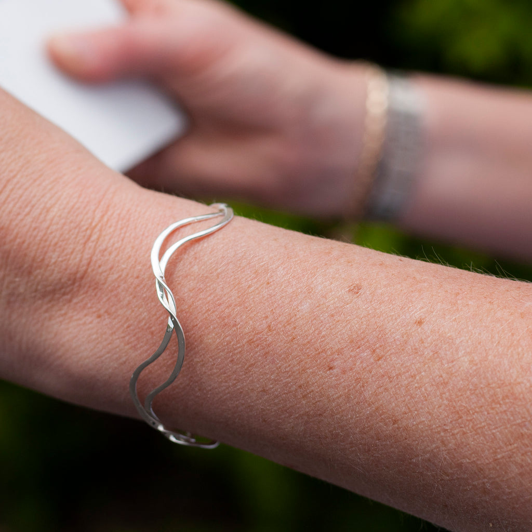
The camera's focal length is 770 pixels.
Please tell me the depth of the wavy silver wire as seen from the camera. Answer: 19.6 centimetres.
